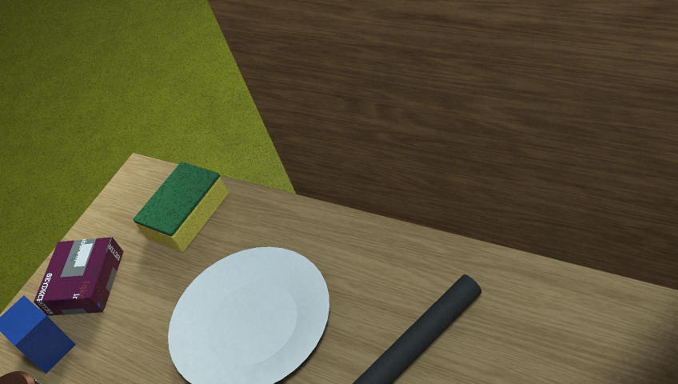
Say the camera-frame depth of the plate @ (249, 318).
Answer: The z-distance from the camera to the plate @ (249, 318) is 80.9 cm.
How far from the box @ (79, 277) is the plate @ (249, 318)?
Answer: The box @ (79, 277) lies at a distance from the plate @ (249, 318) of about 21.2 cm.
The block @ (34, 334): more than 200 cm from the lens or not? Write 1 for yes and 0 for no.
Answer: 0
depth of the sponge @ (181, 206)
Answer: The camera is separated from the sponge @ (181, 206) by 89.7 cm.
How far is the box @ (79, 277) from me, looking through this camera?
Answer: The depth at the box @ (79, 277) is 87.4 cm.
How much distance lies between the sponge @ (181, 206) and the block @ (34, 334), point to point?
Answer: The 3D distance between the sponge @ (181, 206) and the block @ (34, 334) comes to 20.9 cm.
